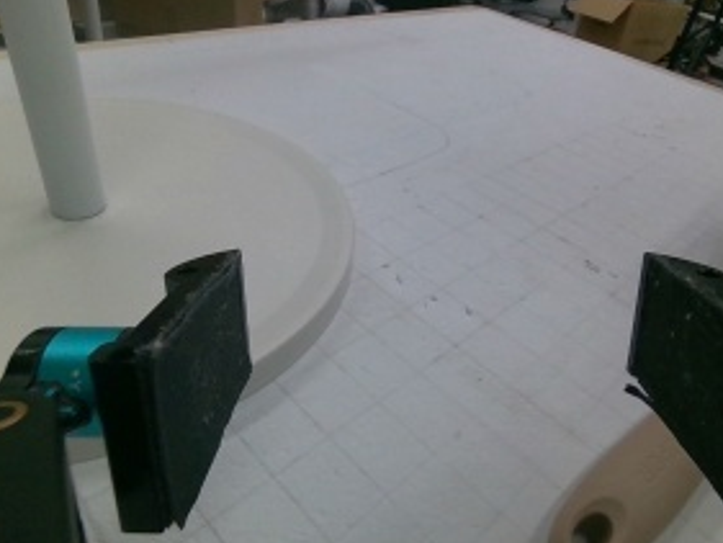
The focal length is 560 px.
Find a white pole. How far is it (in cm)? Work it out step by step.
Position in the image: (63, 109)
Edge pixels: (18, 89), (78, 74)
Size in the image = √((78 − 18)² + (89 − 74)²) = 62 px
Real size ≈ 1.9 cm
Distance = focal length × real size ÷ size in the image = 560 × 1.9 ÷ 62 = 17.2 cm
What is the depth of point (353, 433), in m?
0.163
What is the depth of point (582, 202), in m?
0.300
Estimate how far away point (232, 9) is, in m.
2.121
